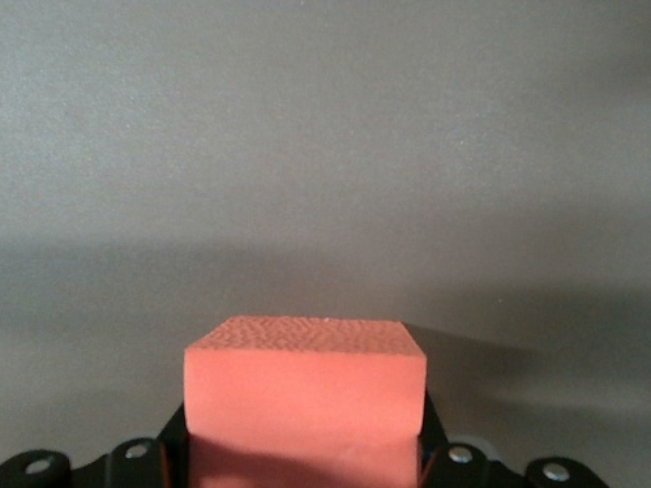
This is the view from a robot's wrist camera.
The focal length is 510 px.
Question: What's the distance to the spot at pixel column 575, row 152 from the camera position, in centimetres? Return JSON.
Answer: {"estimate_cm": 17.0}

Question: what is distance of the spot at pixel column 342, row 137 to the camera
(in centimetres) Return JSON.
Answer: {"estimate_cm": 17.4}

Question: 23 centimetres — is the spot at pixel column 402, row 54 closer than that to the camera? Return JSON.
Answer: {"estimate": true}

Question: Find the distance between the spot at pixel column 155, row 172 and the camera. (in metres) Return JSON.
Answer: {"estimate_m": 0.178}

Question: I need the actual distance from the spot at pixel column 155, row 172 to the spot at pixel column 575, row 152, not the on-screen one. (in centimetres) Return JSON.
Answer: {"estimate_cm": 14.6}

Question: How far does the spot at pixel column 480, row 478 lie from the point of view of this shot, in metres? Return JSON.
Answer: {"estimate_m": 0.107}

